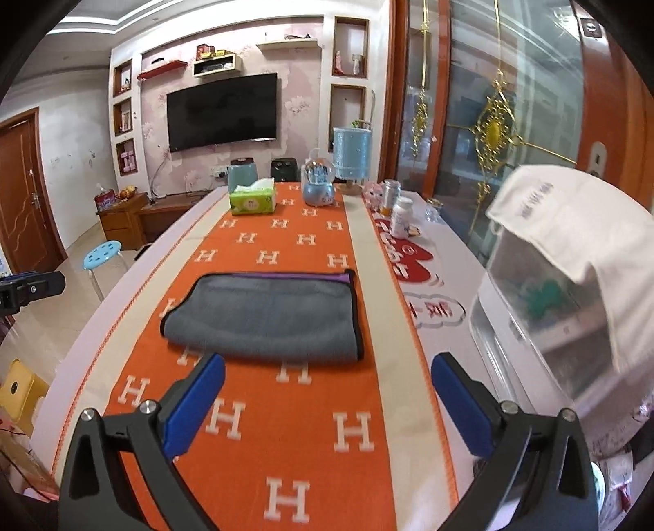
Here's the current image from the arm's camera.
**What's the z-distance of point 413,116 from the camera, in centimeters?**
109.1

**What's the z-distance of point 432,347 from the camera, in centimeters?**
34.6

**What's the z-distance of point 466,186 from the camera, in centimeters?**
65.8

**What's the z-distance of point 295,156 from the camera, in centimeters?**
204.9

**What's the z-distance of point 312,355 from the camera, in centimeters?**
31.3

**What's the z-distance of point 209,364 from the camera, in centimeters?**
9.9

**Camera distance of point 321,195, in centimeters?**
74.9

